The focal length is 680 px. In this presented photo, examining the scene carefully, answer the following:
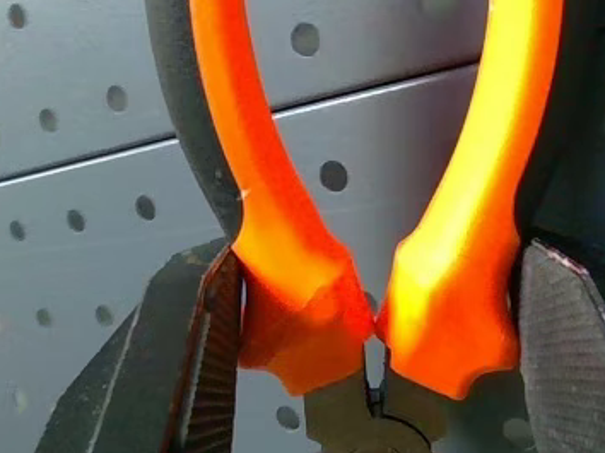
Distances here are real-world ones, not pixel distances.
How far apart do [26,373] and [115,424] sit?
0.146 m

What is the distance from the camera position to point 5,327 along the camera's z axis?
193 millimetres

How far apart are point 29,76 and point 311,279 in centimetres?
11.1

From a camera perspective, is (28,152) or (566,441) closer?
(566,441)

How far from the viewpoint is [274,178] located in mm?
83

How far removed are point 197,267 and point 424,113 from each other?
55mm

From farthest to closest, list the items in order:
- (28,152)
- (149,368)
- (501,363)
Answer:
(28,152)
(501,363)
(149,368)

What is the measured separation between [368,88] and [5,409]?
15.2 cm

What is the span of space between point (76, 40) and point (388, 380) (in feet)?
0.353

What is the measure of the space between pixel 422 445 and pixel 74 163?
0.107 m

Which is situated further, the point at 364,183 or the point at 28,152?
the point at 28,152

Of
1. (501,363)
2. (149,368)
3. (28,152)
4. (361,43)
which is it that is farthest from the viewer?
(28,152)

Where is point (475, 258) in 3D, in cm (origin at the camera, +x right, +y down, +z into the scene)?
(2.2, 0.4, 8.5)

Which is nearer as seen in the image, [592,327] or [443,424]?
[592,327]

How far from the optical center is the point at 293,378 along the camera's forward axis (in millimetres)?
95

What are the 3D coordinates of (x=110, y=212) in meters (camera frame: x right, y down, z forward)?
(-0.046, -0.003, 0.161)

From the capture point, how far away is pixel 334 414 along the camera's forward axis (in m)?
0.100

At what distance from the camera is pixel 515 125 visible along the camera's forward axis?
80 millimetres

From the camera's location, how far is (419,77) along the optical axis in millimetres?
116

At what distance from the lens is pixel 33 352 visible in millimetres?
190

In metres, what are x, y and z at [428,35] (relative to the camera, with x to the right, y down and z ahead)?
(0.021, -0.032, 0.113)

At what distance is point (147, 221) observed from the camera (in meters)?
0.156

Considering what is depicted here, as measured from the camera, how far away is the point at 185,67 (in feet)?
0.256
